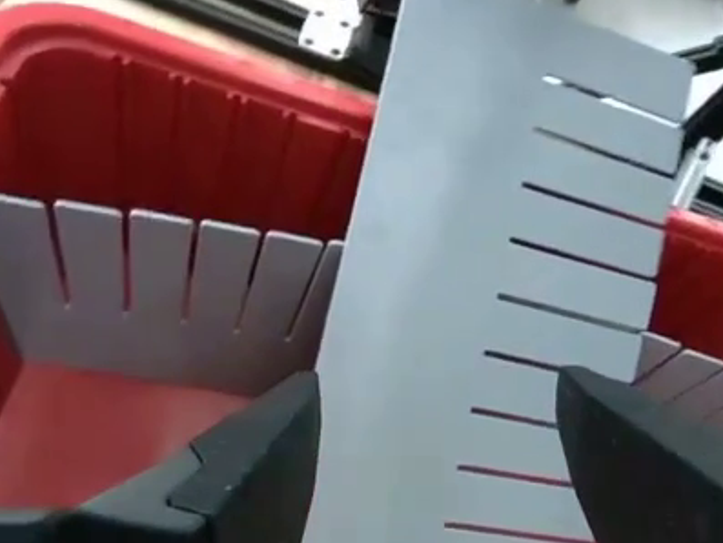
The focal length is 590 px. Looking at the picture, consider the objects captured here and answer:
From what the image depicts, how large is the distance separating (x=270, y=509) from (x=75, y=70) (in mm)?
302

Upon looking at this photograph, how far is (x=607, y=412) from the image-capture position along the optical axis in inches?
3.24

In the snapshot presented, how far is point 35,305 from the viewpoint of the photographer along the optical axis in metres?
0.341

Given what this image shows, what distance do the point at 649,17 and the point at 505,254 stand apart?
2.862 meters

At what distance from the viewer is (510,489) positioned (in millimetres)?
268

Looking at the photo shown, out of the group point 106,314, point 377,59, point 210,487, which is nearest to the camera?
point 210,487

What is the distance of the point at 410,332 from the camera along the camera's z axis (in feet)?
0.871

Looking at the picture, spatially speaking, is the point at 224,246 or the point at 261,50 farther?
the point at 261,50

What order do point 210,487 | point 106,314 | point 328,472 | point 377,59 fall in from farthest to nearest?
point 377,59 → point 106,314 → point 328,472 → point 210,487

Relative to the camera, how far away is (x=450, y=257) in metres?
0.270

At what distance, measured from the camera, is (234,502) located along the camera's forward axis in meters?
0.062

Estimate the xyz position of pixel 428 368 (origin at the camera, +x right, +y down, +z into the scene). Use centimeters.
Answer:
(3.1, 4.4, 26.6)

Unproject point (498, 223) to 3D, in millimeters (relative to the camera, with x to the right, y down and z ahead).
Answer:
(64, -22, 275)

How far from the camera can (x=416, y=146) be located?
27.1 centimetres

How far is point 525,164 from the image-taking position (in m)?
0.278

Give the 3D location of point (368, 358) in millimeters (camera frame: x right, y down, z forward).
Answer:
(4, 39, 262)

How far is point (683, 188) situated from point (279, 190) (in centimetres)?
48.3

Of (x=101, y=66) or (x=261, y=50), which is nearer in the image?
(x=101, y=66)

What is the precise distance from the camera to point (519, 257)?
275mm

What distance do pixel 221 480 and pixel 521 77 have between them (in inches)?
10.27

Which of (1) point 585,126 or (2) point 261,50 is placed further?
(2) point 261,50

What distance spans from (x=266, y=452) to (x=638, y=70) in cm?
28.9

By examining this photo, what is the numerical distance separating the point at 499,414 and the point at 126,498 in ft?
0.754
